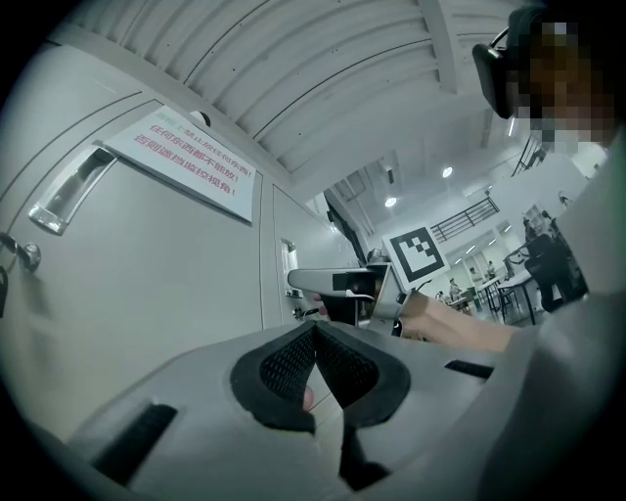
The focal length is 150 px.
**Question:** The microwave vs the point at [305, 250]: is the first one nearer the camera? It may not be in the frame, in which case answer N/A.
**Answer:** N/A

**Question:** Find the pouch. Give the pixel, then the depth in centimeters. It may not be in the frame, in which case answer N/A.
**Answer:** N/A

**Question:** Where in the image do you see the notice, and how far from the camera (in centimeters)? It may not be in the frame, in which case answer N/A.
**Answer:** [192, 164], 14.9 cm

